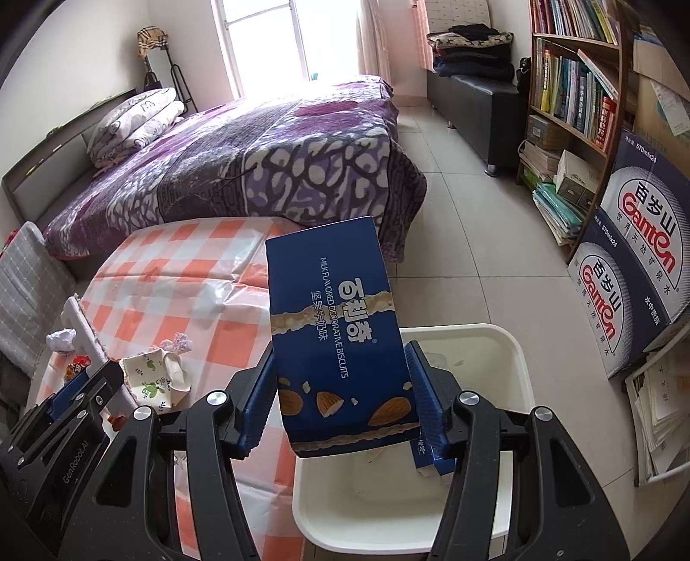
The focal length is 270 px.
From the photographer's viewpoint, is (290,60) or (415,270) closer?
(415,270)

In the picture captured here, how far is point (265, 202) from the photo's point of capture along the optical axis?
47.9 cm

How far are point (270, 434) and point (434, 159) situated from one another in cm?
124.8

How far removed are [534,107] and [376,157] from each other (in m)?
0.78

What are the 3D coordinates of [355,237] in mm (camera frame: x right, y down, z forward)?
(5, -21, 122)

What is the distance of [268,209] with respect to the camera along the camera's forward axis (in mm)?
484

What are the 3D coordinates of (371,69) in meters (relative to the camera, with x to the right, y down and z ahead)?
(0.219, -1.733, 1.651)

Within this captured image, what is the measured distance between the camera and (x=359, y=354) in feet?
0.34

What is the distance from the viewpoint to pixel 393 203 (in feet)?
1.52

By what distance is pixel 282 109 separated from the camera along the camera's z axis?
713mm

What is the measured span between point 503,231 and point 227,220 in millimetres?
779

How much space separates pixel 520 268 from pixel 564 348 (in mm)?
264

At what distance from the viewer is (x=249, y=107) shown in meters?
0.97

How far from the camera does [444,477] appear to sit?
1.086 feet

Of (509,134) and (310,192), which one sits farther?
(509,134)

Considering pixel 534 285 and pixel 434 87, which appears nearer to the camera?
pixel 534 285

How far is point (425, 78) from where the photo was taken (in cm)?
171.9
